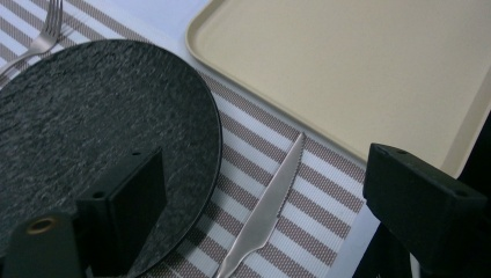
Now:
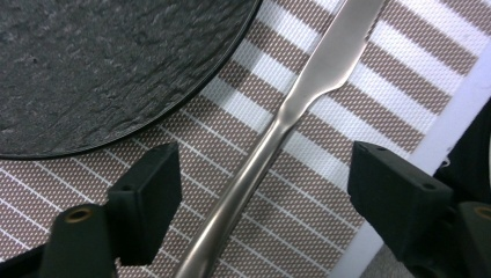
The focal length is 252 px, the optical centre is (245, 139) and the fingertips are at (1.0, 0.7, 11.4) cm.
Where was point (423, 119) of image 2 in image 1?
[320, 270]
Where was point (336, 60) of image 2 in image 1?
[259, 229]
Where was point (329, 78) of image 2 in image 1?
[255, 241]
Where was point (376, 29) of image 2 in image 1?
[285, 208]
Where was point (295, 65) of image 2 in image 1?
[235, 231]
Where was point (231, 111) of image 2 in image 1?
[192, 262]
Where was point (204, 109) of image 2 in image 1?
[175, 260]
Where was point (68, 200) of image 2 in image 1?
out of view
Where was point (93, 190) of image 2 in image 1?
out of view
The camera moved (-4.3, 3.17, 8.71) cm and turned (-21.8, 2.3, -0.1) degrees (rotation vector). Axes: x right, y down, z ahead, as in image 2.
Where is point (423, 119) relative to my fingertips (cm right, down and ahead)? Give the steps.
Match in image 1: (320, 270)
Lens distortion: small
With the camera's turn undone = (320, 270) rotated by (21.8, -2.3, 0.1) degrees = (301, 163)
Disparity in x = 301 - 423 = -122 px
Pixels from centre = 301 - 245 = 56 px
Depth = (focal length * move right - pixels from centre * move ahead) / disparity = (252 * (-4.3) - 56 * 8.71) / (-122) = (-1083.6 - 487.76) / (-122) = -1571.36 / (-122) = 12.9 cm
Right of the camera = (x - centre x) * depth / focal length = (423 - 245) * 12.9 / 252 = 9.1 cm
Down from the camera = (y - centre y) * depth / focal length = (119 - 139) * 12.9 / 252 = -1.0 cm
From the fingertips = (right, down, depth) - fingertips = (9.1, -1.0, 12.9) - (1.0, 0.7, 11.4) = (8.1, -1.7, 1.5) cm
Between the fingers? no
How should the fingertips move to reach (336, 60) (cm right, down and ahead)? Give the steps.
Match in image 1: (259, 229)
Lens distortion: small
With the camera's turn undone = (259, 229) rotated by (21.8, -2.3, 0.1) degrees = (248, 130)
Disparity in x = 248 - 336 = -88 px
Pixels from centre = 248 - 245 = 3 px
Depth = (focal length * move right - pixels from centre * move ahead) / disparity = (252 * (-4.3) - 3 * 8.71) / (-88) = (-1083.6 - 26.13) / (-88) = -1109.73 / (-88) = 12.6 cm
Right of the camera = (x - centre x) * depth / focal length = (336 - 245) * 12.6 / 252 = 4.5 cm
Down from the camera = (y - centre y) * depth / focal length = (60 - 139) * 12.6 / 252 = -3.9 cm
From the fingertips = (right, down, depth) - fingertips = (4.5, -3.9, 12.6) - (1.0, 0.7, 11.4) = (3.5, -4.6, 1.2) cm
Between the fingers? no
